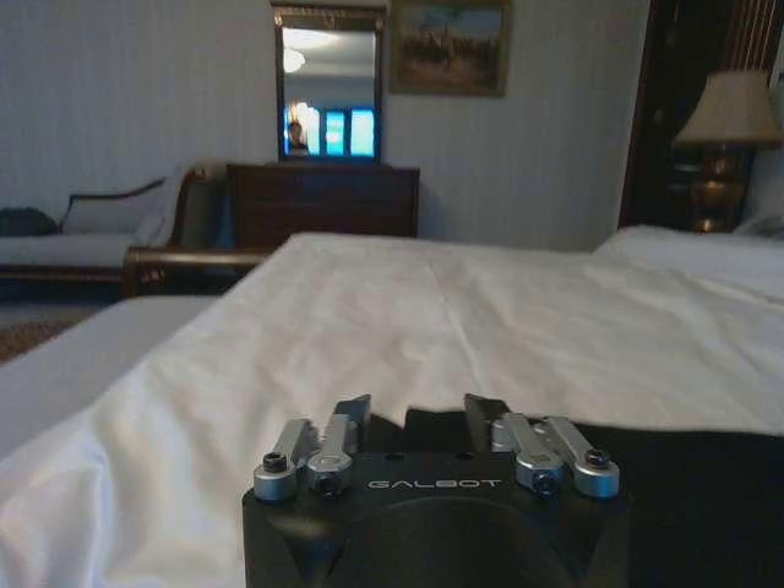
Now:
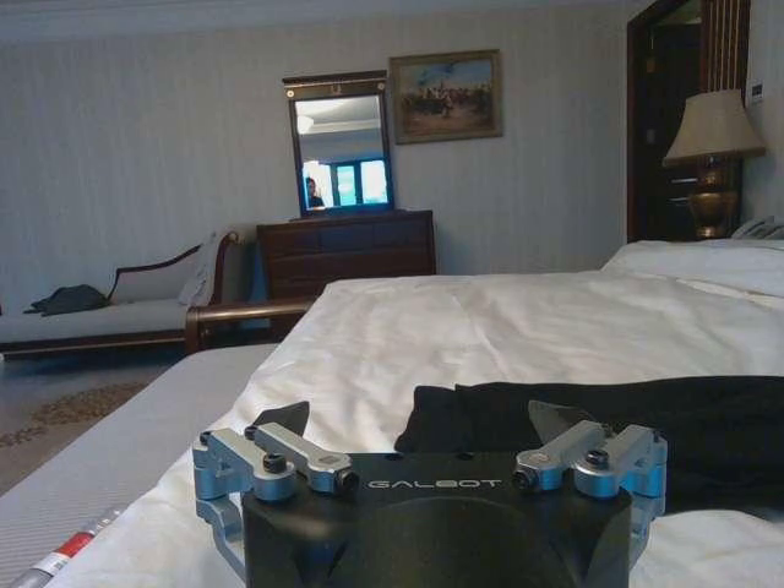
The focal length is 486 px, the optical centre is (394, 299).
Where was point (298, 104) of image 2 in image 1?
[285, 33]
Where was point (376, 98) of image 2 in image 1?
[373, 38]
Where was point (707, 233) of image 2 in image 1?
[706, 226]
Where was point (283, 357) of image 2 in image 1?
[207, 323]
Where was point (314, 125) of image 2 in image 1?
[305, 63]
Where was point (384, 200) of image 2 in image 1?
[370, 153]
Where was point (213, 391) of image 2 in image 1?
[135, 349]
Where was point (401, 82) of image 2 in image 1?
[401, 23]
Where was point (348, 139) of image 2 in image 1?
[339, 82]
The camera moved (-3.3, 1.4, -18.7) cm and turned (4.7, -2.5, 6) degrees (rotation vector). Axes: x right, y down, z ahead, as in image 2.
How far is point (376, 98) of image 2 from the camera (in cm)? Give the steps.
Same point in image 1: (373, 38)
Lens distortion: small
With the camera's turn undone = (373, 38) rotated by (-4.7, 2.5, -6) degrees = (371, 90)
Disparity in y = 90 - 98 = -8 px, too small to triangulate
Depth: about 350.5 cm
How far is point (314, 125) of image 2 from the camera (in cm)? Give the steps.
Same point in image 1: (305, 63)
Lens distortion: small
With the camera's turn undone = (305, 63) rotated by (-4.7, 2.5, -6) degrees = (308, 121)
Disparity in x = 308 - 314 = -6 px, too small to triangulate
Depth: about 351.1 cm
